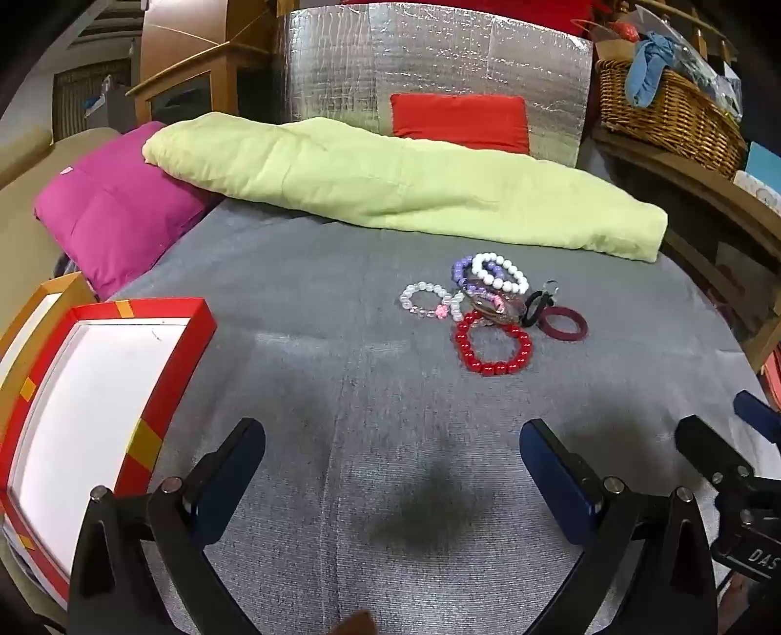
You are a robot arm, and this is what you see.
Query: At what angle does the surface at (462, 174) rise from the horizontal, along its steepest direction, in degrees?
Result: 36
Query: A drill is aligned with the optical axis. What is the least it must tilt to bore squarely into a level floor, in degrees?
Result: 50
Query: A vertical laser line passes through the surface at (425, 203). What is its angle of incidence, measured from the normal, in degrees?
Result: 88
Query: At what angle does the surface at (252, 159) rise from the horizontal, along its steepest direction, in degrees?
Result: 64
